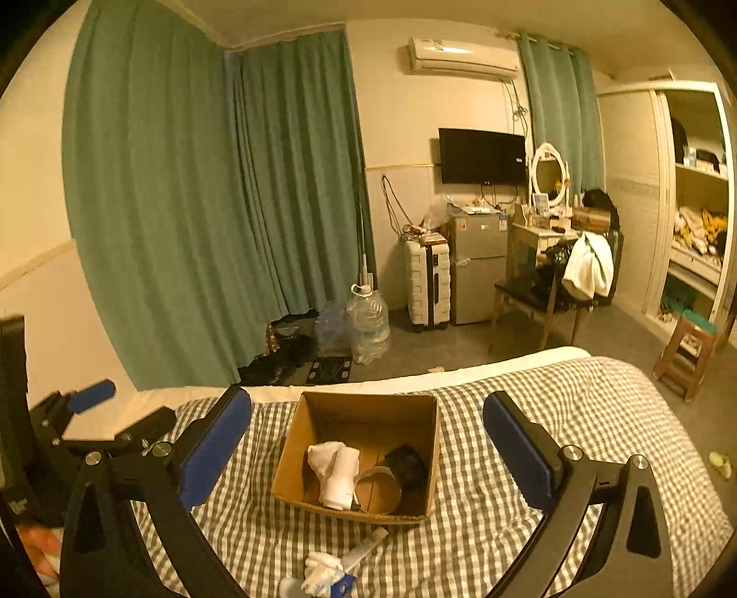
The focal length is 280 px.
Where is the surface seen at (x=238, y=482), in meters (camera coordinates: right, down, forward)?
(-0.243, 0.327, 0.419)

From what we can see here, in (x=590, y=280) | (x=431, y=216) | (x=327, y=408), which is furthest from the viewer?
(x=431, y=216)

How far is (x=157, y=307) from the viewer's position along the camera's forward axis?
0.964m

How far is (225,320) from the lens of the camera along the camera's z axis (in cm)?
158.5

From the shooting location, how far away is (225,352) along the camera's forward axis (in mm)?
1521

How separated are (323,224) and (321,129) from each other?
0.771 metres

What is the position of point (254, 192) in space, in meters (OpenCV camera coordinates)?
(-0.890, -0.908, 1.976)

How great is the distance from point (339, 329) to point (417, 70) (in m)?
2.065

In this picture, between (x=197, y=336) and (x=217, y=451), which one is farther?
(x=197, y=336)

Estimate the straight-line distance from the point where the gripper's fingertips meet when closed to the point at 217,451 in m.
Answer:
0.074

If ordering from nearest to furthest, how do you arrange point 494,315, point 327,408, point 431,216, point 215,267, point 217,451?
point 217,451, point 327,408, point 215,267, point 494,315, point 431,216

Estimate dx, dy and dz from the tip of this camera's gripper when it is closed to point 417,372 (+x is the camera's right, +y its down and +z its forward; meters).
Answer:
(0.293, 0.353, 1.547)

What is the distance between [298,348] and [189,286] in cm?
88.1

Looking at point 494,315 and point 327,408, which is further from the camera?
point 494,315

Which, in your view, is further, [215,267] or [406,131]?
[406,131]

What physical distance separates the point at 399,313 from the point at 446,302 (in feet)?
1.584

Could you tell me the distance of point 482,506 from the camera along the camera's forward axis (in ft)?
1.103

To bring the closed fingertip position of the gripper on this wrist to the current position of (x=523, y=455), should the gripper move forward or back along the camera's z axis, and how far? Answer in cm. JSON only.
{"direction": "back", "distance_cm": 5.5}

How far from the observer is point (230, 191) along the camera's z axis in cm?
175.0

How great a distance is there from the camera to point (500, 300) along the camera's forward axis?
5.346 ft

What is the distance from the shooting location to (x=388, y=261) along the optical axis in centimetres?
227.0

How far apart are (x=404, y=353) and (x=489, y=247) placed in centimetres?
93.6

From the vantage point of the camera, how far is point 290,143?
1.860 meters

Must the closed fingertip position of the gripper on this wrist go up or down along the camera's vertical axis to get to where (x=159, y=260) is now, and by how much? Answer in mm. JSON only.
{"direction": "up", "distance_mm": 245}

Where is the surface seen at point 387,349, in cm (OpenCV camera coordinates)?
(12.8, 27.6, 188.8)

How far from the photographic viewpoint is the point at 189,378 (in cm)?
112.6

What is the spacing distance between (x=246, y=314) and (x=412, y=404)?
166.2 centimetres
